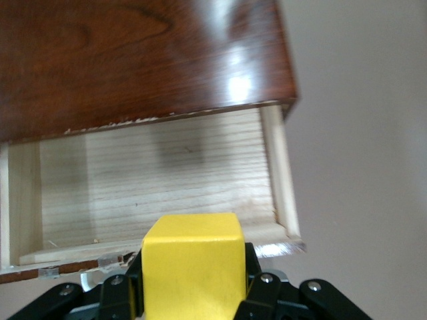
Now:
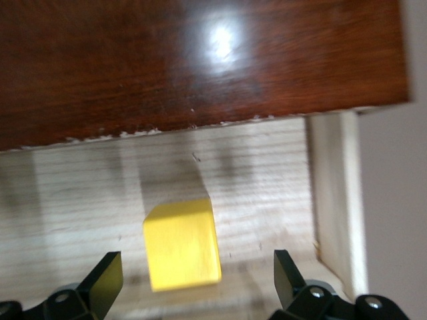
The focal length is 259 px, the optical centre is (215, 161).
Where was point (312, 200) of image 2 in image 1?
[269, 178]
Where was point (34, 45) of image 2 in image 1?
[97, 79]
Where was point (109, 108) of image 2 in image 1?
[131, 107]
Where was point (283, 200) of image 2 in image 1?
[248, 178]
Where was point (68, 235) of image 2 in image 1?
[103, 203]
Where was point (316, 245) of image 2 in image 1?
[274, 211]
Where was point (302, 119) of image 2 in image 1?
[259, 123]
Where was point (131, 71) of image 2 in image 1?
[143, 88]
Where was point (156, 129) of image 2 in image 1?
[154, 117]
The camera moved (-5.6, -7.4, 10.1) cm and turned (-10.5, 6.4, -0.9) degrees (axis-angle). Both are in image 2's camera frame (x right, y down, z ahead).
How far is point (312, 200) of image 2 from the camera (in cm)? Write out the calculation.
Same point in image 1: (269, 178)
Lens distortion: small
With the camera's turn undone = (269, 178) rotated by (10.5, -6.4, 0.9) degrees = (240, 131)
Shift in x = 240 - 312 = -72 px
Pixels from centre = 240 - 215 = 25 px
Depth = (focal length * move right - pixels from centre * move ahead) / shift = (259 * (-5.6) - 25 * 10.1) / (-72) = (-1450.4 - 252.5) / (-72) = -1702.9 / (-72) = 23.7 cm
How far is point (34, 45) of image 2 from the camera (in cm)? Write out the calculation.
Same point in image 1: (97, 79)
Lens distortion: small
With the camera's turn undone = (97, 79) rotated by (10.5, -6.4, 0.9) degrees = (50, 13)
Shift in y = 13 - 45 = -32 px
Pixels from centre = 13 - 161 = -148 px
Depth = (focal length * move down - pixels from centre * move ahead) / shift = (259 * (-7.4) - (-148) * 10.1) / (-32) = (-1916.6 - (-1494.8)) / (-32) = -421.8 / (-32) = 13.2 cm
